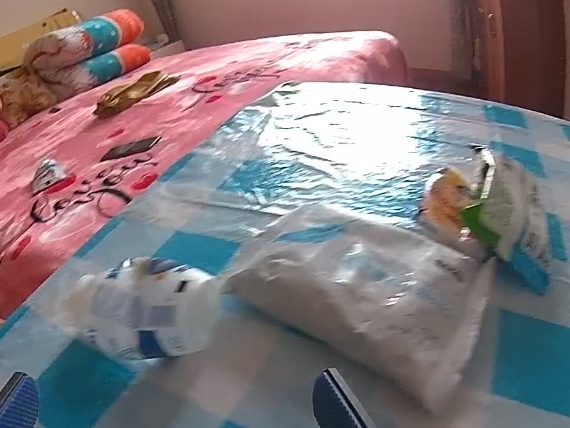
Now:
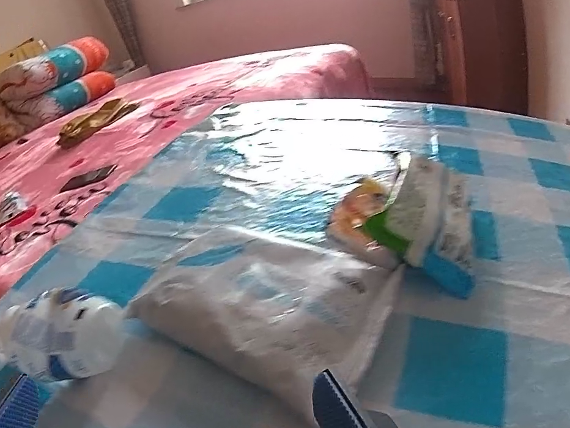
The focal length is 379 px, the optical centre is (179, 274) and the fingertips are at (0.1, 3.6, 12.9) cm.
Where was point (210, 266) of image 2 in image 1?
[314, 243]
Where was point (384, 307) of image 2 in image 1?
[481, 298]
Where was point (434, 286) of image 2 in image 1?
[519, 281]
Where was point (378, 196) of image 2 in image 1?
[461, 188]
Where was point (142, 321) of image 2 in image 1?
[241, 297]
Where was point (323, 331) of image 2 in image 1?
[432, 317]
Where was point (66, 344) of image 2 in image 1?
[164, 319]
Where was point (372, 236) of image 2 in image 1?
[466, 227]
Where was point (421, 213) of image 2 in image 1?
[510, 210]
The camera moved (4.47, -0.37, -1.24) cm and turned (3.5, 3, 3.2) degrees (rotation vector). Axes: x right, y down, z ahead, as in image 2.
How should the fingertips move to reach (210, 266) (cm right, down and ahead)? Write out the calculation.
In image 1: (314, 243)
Lens distortion: too large to triangulate
Depth: about 21.1 cm
Right of the camera = (x - centre x) * depth / focal length = (210 - 179) * 21.1 / 379 = 1.7 cm
Down from the camera = (y - centre y) * depth / focal length = (266 - 274) * 21.1 / 379 = -0.4 cm
Offset = (right, down, depth) - fingertips = (1.7, -0.4, 21.1) - (0.1, 3.6, 12.9) = (1.6, -4.0, 8.2) cm
If I closed now, would that point be between the fingertips? no
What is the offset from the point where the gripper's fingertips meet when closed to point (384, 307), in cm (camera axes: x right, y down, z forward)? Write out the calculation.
In image 1: (481, 298)
Lens distortion: too large to triangulate
Depth: about 16.4 cm
Right of the camera: about 10.0 cm
Down from the camera: about 1.6 cm
Offset = (right, down, depth) - fingertips = (10.0, 1.6, 16.4) - (0.1, 3.6, 12.9) = (9.9, -2.0, 3.5) cm
If I closed now, would that point be between the fingertips? no
